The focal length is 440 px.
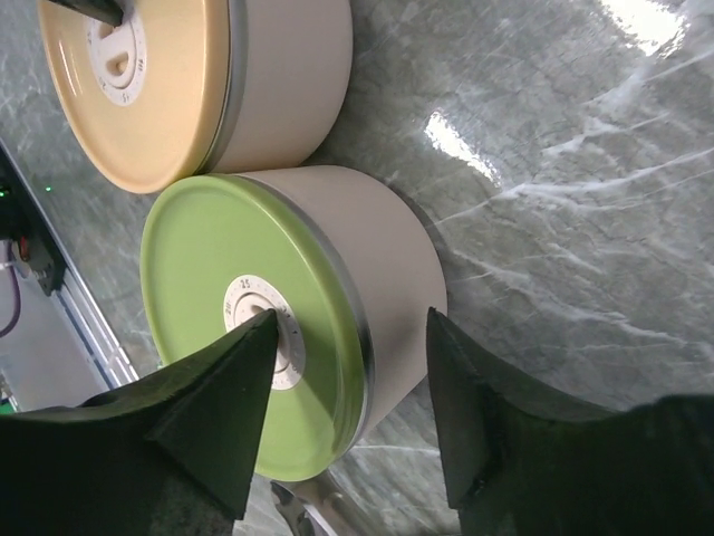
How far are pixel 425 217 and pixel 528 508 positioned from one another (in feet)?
0.43

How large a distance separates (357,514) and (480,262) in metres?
0.14

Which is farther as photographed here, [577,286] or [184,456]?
[577,286]

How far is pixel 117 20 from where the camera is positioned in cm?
15.3

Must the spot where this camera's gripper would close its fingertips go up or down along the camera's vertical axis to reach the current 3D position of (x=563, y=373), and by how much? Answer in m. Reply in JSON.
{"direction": "down", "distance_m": 0.022}

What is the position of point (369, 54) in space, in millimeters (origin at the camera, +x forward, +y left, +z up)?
(176, -2, 85)

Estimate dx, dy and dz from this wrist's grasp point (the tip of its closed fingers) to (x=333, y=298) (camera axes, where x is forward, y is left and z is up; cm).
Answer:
(-2.2, 0.4, 0.9)

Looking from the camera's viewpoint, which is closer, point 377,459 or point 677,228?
point 677,228

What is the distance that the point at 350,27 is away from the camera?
0.558 feet

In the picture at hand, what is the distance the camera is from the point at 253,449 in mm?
120

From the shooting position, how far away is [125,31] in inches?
6.09

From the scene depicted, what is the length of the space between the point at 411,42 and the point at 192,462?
15.5 centimetres

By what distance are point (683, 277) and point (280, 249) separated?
0.12 m

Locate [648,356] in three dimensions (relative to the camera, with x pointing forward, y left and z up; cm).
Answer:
(14.3, -9.4, -3.0)

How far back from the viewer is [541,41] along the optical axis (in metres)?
0.14

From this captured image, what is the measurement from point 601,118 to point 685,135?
2.3cm

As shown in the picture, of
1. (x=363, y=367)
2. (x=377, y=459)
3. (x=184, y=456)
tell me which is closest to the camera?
(x=184, y=456)

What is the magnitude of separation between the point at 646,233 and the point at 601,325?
0.03 m

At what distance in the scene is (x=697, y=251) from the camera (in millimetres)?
128

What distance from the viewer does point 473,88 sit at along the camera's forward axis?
155 millimetres

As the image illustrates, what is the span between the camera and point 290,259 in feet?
0.43

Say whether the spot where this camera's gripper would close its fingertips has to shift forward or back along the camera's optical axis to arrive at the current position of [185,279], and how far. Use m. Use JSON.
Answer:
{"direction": "forward", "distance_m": 0.024}

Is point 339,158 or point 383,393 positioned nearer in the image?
point 383,393

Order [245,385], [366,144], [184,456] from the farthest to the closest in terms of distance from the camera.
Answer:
[366,144], [245,385], [184,456]

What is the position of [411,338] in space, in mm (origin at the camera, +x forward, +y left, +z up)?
(155, -16, -26)

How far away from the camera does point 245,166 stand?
0.16m

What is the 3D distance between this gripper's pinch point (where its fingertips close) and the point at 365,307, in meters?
0.02
